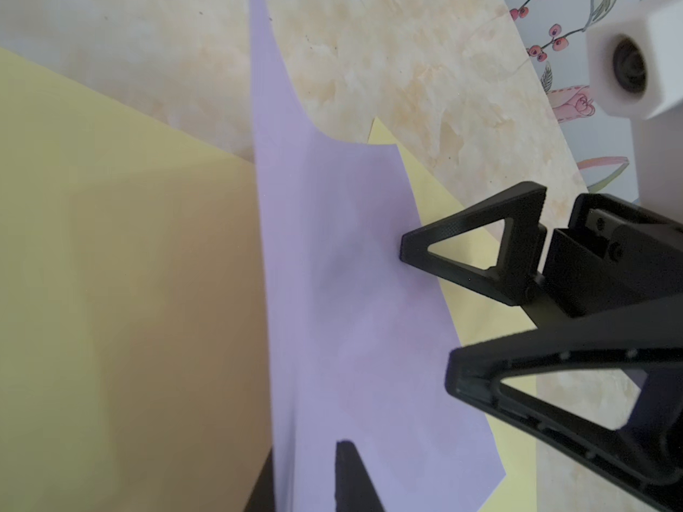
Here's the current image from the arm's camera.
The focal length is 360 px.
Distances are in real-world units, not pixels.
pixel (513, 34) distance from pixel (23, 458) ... 55.7 cm
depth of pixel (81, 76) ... 11.9 cm
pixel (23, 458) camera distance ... 8.8 cm
